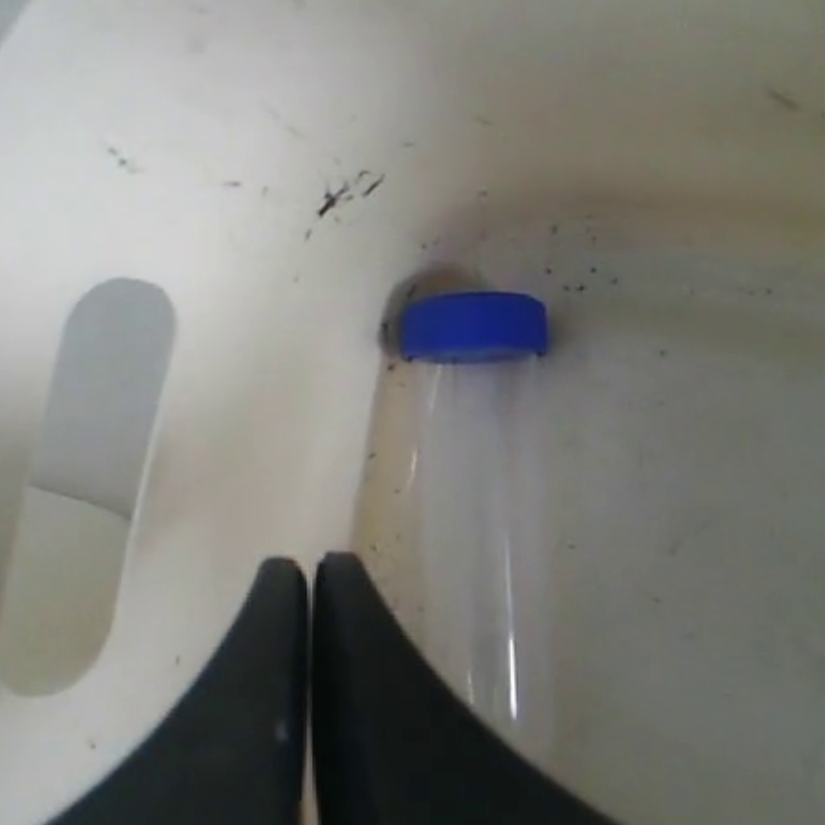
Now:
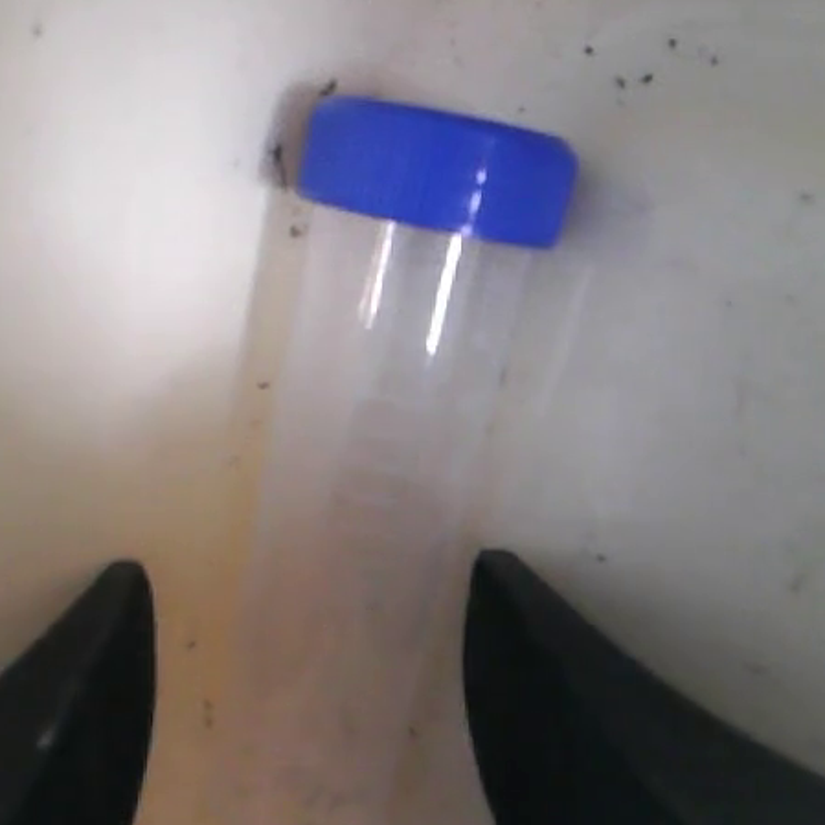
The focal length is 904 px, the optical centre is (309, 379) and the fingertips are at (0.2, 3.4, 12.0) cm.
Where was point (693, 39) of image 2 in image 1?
[604, 270]
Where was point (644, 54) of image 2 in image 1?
[578, 275]
